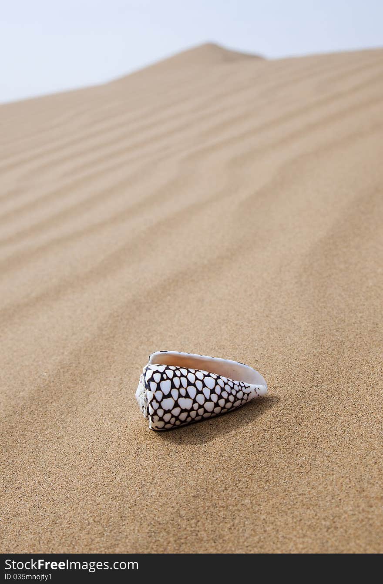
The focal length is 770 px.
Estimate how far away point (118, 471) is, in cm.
39.8
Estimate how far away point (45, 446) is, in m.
0.425
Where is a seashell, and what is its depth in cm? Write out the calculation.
Pixel: (199, 391)
Opposite edges: (135, 394), (265, 381)
Size in pixels = sqrt((265 - 135)^2 + (394 - 381)^2) = 131 px
True size ≈ 7.0 cm
Depth = focal length * true size / size in pixels = 770 * 7.0 / 131 = 41.1 cm
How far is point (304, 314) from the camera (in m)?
0.510
